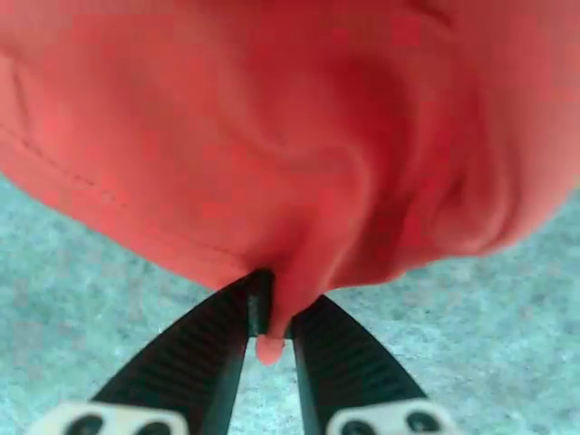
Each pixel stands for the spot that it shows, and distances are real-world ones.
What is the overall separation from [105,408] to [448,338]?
0.301 ft

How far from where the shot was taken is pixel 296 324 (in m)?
0.11

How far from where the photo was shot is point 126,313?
0.13 meters

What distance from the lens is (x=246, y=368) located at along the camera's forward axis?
0.14 m

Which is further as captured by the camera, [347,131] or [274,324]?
[274,324]

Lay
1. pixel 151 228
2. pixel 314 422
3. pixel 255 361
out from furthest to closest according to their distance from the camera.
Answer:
pixel 255 361 → pixel 151 228 → pixel 314 422

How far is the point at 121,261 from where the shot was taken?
11.1cm

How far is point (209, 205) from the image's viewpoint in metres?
0.10

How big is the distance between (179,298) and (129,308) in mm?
19

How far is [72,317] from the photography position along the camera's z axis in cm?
13.0

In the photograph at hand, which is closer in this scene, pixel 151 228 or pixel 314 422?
pixel 314 422

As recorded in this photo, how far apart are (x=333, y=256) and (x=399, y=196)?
22 millimetres

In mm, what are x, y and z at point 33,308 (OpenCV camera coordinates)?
(-84, 29, 129)

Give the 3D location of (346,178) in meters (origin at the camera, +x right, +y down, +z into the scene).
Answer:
(0.011, -0.009, 0.096)

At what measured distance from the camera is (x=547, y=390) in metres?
0.13

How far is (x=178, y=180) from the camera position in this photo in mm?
99

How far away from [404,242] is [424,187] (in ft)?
0.05
